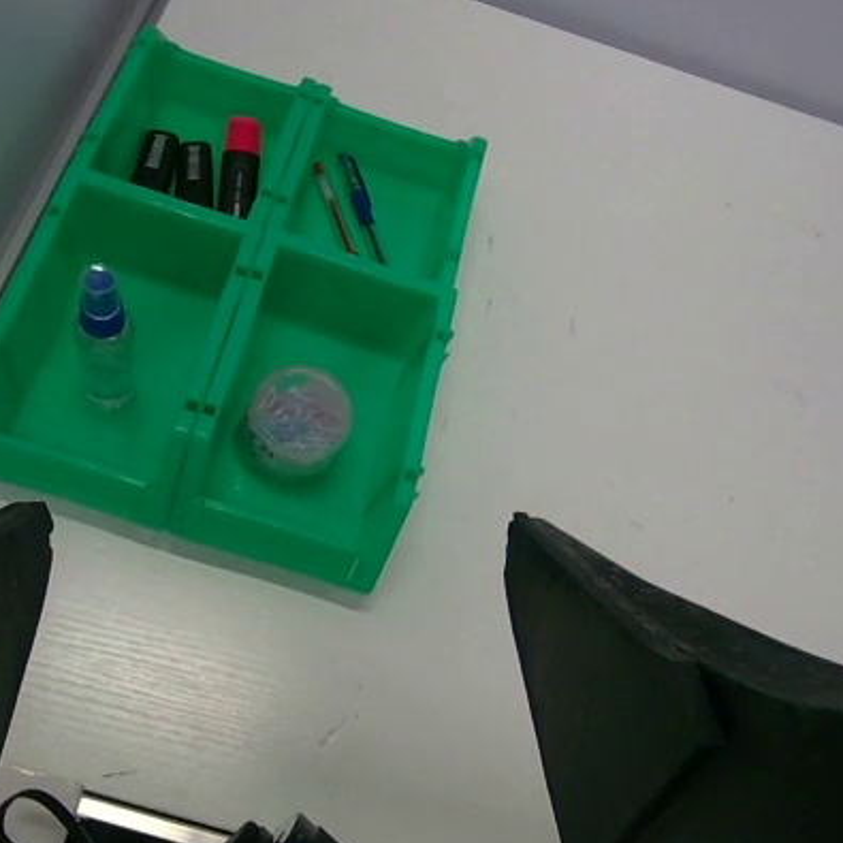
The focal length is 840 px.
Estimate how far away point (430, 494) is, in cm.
53.2
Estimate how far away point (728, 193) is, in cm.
69.5
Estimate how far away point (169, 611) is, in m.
0.474
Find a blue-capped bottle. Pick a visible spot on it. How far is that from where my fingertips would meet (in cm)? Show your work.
Where the fingertips would meet: at (273, 526), depth ≈ 14.9 cm
Blue-capped bottle: at (101, 329), depth ≈ 42.5 cm
Ahead = object depth - fingertip depth = 42.5 - 14.9 = 27.6 cm
Right of the fingertips ≈ -9.8 cm
Down from the fingertips ≈ -6.9 cm
Distance = √(ahead² + right² + down²) = √(27.6² + (-9.8)² + (-6.9)²) = 30.1 cm
